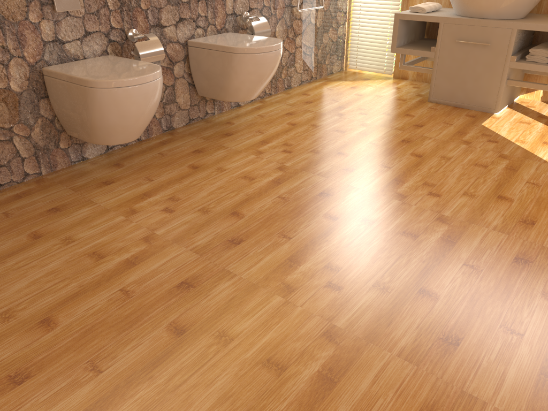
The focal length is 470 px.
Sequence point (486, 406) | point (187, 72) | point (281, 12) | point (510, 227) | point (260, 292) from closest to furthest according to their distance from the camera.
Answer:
point (486, 406) → point (260, 292) → point (510, 227) → point (187, 72) → point (281, 12)

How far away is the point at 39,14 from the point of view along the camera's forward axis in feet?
6.85

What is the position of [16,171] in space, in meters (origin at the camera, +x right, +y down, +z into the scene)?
(-1.20, -0.16, 2.21)

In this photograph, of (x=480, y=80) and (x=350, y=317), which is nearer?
(x=350, y=317)

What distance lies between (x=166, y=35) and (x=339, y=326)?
6.45ft

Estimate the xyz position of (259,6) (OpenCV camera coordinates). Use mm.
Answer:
(-98, -1318, 3146)

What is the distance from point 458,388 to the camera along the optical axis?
3.94 feet

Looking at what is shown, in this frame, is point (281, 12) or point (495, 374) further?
point (281, 12)

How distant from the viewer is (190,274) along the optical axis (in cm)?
163

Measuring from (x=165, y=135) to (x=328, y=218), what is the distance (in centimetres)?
133

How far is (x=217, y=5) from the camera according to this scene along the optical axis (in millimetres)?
2860

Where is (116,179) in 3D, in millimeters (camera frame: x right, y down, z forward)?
(-762, -126, 2302)

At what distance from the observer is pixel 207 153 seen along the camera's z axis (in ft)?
8.45

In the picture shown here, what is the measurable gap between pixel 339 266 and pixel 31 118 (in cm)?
158

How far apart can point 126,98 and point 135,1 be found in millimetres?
740

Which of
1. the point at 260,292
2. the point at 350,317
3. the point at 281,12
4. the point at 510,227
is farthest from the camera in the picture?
the point at 281,12

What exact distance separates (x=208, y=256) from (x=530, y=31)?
275 centimetres

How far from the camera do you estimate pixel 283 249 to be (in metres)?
1.76

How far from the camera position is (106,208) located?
2048 mm

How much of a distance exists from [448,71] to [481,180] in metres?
1.25

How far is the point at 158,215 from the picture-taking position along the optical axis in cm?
199

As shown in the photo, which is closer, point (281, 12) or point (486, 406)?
point (486, 406)

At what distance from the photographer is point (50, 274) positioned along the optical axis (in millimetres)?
1635
